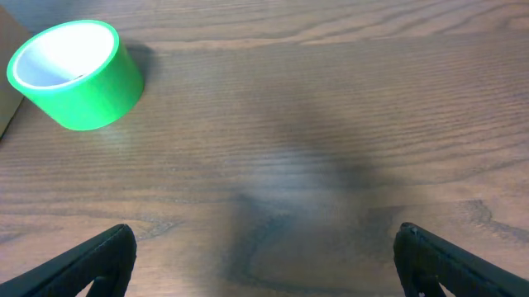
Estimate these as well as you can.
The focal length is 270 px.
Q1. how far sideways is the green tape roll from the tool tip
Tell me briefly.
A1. Should be 0.191m to the left.

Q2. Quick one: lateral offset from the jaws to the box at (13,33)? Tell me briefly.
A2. About 0.242m to the left.

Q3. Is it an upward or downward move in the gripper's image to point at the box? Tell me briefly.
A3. Up from the camera's view.

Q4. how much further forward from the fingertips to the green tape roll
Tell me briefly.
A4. About 0.200m along the axis.

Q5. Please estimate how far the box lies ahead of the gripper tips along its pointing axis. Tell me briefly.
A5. The box is 0.207m ahead.

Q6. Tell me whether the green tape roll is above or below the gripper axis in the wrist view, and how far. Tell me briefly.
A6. Approximately 0.033m up.

